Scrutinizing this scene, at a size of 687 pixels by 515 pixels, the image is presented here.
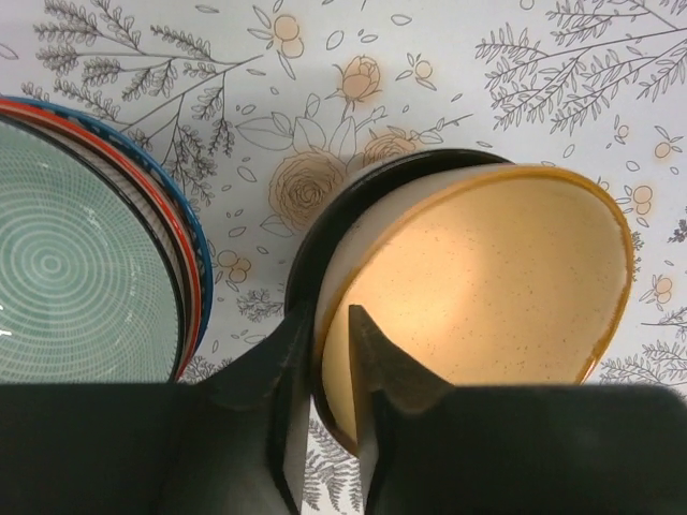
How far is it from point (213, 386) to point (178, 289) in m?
0.05

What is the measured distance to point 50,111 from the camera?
119 millimetres

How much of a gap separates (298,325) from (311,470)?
16.9 centimetres

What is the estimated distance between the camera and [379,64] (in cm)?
18.8

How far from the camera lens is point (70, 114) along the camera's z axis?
0.12m

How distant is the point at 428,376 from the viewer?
0.273 ft

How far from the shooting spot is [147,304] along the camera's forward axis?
154mm

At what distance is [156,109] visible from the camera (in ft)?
0.60

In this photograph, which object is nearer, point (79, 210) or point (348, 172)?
point (79, 210)

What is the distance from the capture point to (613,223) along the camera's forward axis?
12.9cm

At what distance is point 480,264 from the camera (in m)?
0.15

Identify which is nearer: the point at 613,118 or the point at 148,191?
the point at 148,191

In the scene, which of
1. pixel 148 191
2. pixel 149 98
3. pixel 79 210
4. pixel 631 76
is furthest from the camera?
pixel 631 76

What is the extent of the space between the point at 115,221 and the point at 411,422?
13.8 centimetres

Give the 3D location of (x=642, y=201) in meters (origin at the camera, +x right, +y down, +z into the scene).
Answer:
(0.166, -0.033, 0.225)

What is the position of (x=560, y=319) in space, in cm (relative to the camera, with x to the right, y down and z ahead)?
(8.3, 2.1, 15.3)

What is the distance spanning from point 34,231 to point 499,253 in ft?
0.55
